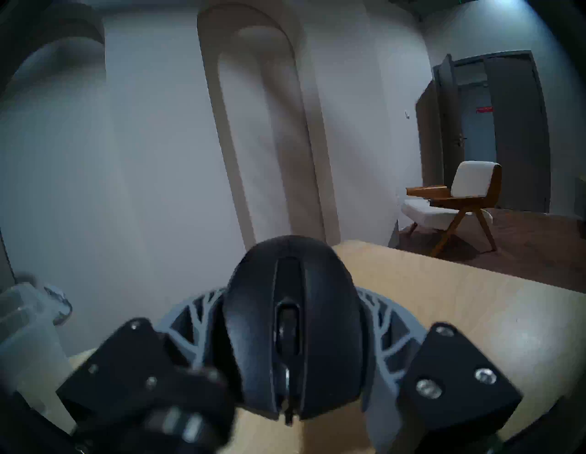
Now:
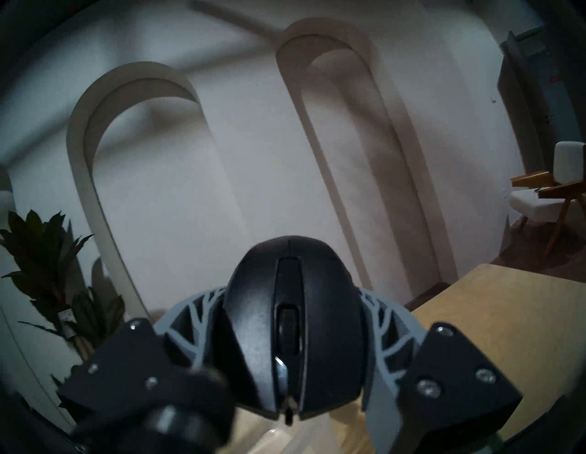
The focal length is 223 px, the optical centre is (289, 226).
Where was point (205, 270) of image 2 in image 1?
[74, 233]
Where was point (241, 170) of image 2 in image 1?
[127, 120]
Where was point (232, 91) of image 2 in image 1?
[140, 37]
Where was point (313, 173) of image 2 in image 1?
[210, 140]
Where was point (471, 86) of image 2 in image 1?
[390, 99]
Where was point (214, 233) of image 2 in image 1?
[87, 191]
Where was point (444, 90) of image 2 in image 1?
[361, 93]
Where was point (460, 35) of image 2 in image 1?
[395, 49]
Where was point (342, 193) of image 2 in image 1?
[243, 170]
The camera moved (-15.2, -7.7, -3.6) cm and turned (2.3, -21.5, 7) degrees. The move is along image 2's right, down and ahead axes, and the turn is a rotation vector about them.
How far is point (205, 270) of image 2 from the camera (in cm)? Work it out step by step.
Match in image 1: (74, 233)
Lens distortion: too large to triangulate
Depth by eye ≈ 134.2 cm
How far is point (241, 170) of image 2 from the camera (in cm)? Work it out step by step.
Match in image 1: (127, 120)
Lens distortion: too large to triangulate
Depth by eye ≈ 120.7 cm
